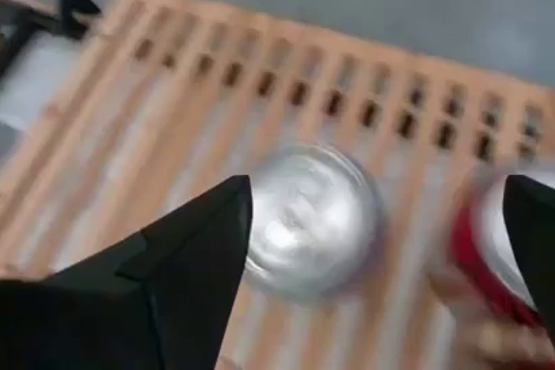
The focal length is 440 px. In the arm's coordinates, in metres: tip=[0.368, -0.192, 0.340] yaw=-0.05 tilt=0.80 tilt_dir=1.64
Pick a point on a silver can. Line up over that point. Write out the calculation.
Silver can: pixel (311, 237)
Where the gripper would land: (394, 279)
Gap right in the image ≈ -0.028 m
Gap up in the image ≈ 0.003 m
Image right, in the arm's axes = (cos(yaw), sin(yaw)) = (cos(-0.05), sin(-0.05)) = (0.999, -0.050)
Image up, in the arm's axes = (-sin(yaw), cos(yaw)) = (0.050, 0.999)
Move = gap right × image right + gap up × image up = -0.028 × (0.999, -0.050) + 0.003 × (0.050, 0.999) = (-0.028, 0.004) m
Target = tip + move = (0.368, -0.192) + (-0.028, 0.004) = (0.340, -0.188) m
Distance to move = √((-0.028)² + 0.004²) = 0.028 m
Lined up before moving (within 0.02 m)? 0.028 ≥ 0.02, so no
